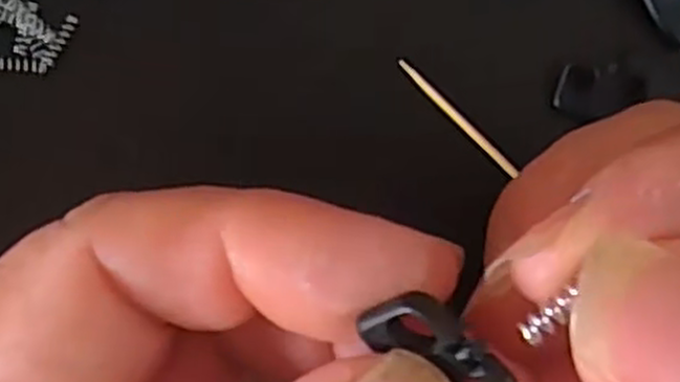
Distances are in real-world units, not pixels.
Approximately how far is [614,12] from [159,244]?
12.1 centimetres

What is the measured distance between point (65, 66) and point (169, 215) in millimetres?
83

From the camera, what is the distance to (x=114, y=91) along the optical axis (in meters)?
0.164

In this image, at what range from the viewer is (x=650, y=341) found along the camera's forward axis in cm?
8.0

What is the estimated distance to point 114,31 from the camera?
0.534 ft

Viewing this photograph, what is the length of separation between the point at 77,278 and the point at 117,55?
0.276 ft

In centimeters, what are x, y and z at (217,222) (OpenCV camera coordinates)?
(-1.4, 0.4, 9.1)

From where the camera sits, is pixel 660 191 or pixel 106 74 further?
pixel 106 74

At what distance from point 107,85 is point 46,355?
0.087m

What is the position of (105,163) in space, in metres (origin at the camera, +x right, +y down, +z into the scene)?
(-0.048, -0.006, 0.164)

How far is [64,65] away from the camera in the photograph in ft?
0.525

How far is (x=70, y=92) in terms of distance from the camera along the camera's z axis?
0.161m

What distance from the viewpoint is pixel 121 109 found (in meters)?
0.165

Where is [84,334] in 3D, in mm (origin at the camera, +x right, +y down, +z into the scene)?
(-29, 16, 90)

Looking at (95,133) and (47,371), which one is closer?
(47,371)

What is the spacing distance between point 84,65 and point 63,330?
0.086m

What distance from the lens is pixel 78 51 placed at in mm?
161

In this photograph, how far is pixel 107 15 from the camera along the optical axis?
16.2cm

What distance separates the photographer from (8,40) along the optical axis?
6.18 inches

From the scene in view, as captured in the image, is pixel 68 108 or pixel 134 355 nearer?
pixel 134 355

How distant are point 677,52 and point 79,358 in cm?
13.8
